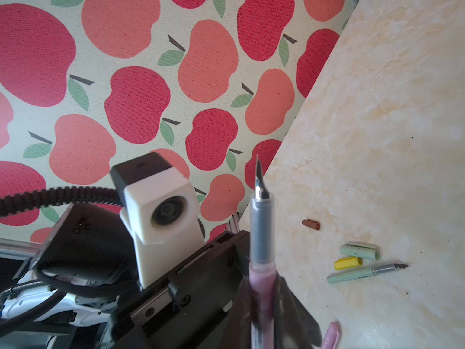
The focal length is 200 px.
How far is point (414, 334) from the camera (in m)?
0.22
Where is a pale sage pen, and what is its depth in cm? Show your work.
Position in the image: (363, 272)
Opposite edges: (326, 278), (408, 265)
Apparent size = √((408 - 326)² + (278 - 265)²) = 83 px
True size ≈ 11.8 cm
Depth = focal length × true size / apparent size = 200 × 11.8 / 83 = 28.4 cm
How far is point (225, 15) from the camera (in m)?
0.51
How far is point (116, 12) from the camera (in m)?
0.45
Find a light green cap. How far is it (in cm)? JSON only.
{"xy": [359, 251], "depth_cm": 29.1}
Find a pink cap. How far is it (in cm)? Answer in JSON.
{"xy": [330, 340], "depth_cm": 28.6}
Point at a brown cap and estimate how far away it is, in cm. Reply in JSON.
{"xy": [311, 224], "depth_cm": 39.2}
